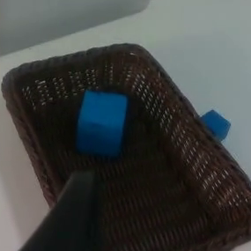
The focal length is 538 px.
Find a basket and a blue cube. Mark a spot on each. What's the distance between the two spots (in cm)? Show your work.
Basket: at (24, 131), depth ≈ 55.5 cm
Blue cube: at (215, 124), depth ≈ 63.8 cm
Gap across the image ≈ 21.1 cm
Depth gap = 63.8 - 55.5 = 8.3 cm
Distance = √(gap across the image² + depth gap²) = √(21.1² + 8.3²) = 22.7 cm
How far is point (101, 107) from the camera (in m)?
0.589
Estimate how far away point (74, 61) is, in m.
0.651
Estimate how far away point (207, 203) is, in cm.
57.0
